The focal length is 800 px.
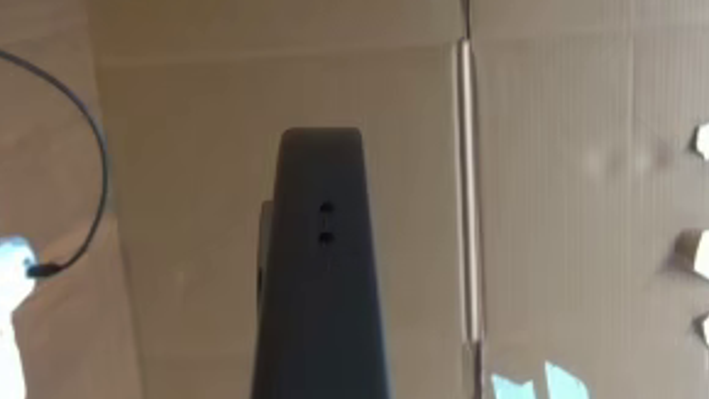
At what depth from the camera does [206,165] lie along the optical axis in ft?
3.163

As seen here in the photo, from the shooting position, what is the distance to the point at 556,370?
1028mm

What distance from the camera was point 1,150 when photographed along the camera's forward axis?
0.691m

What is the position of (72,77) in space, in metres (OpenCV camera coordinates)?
(-0.312, -0.135, 0.860)

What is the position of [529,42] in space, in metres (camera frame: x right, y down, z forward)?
(0.199, -0.180, 0.912)

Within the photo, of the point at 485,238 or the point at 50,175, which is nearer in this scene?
the point at 50,175

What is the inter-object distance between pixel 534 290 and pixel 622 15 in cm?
34.3

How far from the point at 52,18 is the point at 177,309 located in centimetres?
39.9

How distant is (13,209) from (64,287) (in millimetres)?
135

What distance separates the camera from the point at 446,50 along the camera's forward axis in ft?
3.005

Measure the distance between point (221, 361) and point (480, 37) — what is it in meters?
0.522

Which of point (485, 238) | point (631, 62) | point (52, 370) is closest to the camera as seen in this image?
point (52, 370)

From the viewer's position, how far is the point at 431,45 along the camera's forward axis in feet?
3.001

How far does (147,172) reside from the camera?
97.0cm

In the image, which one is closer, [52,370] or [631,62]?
[52,370]

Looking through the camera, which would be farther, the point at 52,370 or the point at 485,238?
the point at 485,238

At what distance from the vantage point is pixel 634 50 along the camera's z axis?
91.3cm

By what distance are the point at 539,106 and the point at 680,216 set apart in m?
0.222

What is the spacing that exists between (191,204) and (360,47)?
28.3 cm

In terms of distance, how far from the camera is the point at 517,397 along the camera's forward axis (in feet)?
3.406

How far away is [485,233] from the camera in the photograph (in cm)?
97.7

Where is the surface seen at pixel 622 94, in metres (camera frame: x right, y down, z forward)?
(0.309, -0.123, 0.927)

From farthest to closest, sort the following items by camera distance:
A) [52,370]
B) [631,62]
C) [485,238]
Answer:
1. [485,238]
2. [631,62]
3. [52,370]
